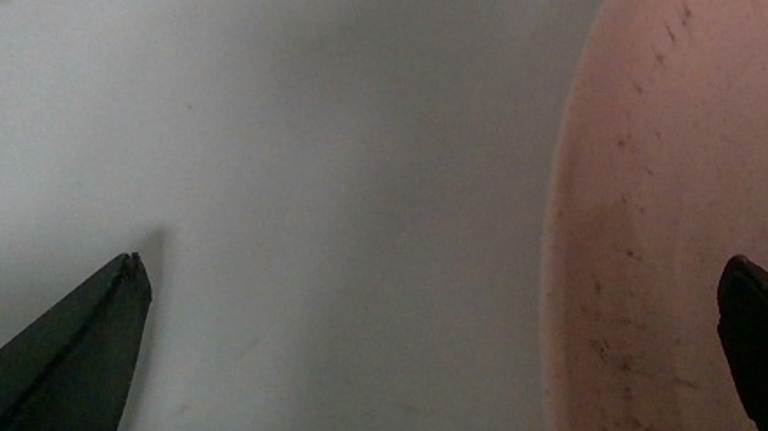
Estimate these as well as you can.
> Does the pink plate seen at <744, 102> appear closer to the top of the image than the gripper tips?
Yes.
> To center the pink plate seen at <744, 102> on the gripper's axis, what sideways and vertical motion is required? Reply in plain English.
Needs 6.4 cm to the right and 0.6 cm up to point at the pink plate seen at <744, 102>.
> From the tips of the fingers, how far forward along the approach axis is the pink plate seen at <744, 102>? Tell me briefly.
It's 3.6 cm.
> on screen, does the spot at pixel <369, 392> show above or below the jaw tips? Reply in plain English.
In the camera image, the spot at pixel <369, 392> is below the jaw tips.
